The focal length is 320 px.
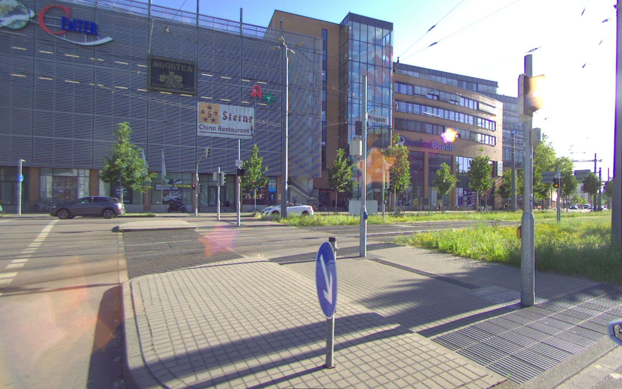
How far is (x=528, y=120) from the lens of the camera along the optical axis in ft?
15.3

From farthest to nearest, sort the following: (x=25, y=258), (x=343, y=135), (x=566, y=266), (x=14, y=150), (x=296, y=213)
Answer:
(x=343, y=135)
(x=14, y=150)
(x=296, y=213)
(x=25, y=258)
(x=566, y=266)

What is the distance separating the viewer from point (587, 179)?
5083cm

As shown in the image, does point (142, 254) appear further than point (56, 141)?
No

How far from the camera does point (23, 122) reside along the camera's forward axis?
33.2 meters

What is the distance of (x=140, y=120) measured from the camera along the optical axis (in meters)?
36.9

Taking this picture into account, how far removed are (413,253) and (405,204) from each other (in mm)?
51292

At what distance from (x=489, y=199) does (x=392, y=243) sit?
235 feet

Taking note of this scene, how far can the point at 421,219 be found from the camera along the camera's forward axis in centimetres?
2371

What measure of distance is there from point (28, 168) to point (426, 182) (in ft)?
188

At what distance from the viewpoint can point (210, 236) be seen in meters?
12.1

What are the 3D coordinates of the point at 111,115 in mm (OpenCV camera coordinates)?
(-22781, -8832, 35983)

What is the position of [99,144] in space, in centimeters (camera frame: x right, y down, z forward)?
(-2391, -564, 3563)

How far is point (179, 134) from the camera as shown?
38640 mm

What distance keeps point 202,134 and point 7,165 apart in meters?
20.6

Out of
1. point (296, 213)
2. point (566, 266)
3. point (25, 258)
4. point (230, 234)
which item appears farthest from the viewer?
point (296, 213)

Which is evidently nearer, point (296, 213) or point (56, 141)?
point (296, 213)

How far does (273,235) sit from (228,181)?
106 ft

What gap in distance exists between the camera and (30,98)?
33.5 meters

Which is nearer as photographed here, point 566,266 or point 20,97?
point 566,266

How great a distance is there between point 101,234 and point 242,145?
29833 millimetres

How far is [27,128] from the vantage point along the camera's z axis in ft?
109

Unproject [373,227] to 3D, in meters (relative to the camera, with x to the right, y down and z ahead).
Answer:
(3.19, 1.54, 16.85)
